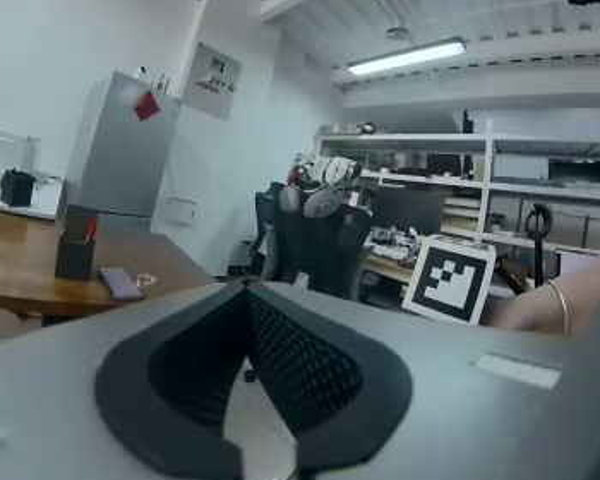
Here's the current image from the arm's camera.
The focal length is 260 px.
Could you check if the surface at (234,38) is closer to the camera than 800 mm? No.
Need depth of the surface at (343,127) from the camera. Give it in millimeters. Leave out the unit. 3110
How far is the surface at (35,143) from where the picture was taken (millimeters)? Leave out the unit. 884
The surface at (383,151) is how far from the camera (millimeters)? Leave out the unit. 3274
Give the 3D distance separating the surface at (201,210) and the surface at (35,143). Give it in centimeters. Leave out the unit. 146.0
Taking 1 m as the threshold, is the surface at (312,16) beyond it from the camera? Yes.
